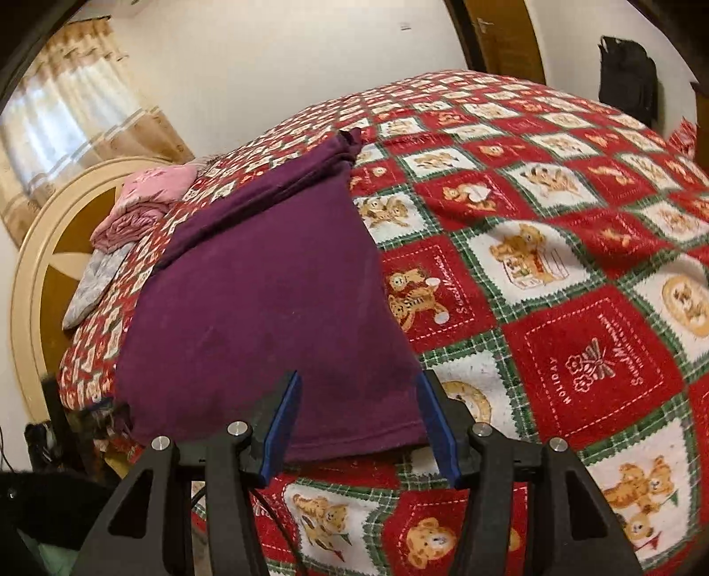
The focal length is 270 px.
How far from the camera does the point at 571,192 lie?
185mm

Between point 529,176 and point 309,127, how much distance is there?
80.9 cm

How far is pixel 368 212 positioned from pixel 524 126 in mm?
314

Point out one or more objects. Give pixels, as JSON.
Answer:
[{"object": "dark bag", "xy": [629, 75]}, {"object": "curved cream headboard", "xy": [26, 275]}]

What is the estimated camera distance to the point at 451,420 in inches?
3.20

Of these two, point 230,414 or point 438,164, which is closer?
point 230,414

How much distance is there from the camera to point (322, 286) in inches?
8.77

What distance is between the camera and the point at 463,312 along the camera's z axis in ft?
0.583

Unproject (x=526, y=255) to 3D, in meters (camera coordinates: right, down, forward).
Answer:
(0.129, -0.038, 0.177)

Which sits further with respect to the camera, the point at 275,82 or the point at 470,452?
the point at 275,82

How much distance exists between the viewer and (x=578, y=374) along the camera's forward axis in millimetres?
117

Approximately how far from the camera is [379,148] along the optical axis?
37.8cm

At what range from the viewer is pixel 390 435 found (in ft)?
0.500

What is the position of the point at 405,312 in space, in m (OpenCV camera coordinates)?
(0.035, 0.005, 0.197)

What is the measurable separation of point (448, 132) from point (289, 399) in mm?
424

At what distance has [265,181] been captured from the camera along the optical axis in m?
0.422

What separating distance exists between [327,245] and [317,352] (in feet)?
0.345

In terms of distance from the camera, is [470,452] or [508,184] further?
[508,184]
